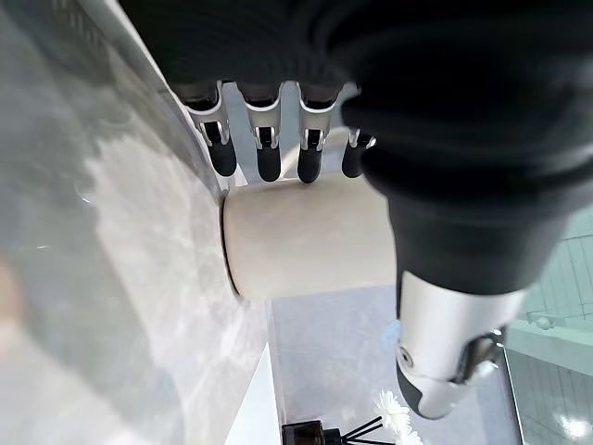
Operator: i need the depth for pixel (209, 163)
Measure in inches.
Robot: 6.2 inches
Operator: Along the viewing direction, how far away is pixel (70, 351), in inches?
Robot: 2.0 inches
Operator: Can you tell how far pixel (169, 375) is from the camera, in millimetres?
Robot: 83 millimetres
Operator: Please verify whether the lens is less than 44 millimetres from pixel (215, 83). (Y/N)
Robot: N
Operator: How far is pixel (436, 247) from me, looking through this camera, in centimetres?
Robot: 6.2 centimetres
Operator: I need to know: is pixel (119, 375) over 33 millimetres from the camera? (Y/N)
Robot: Y
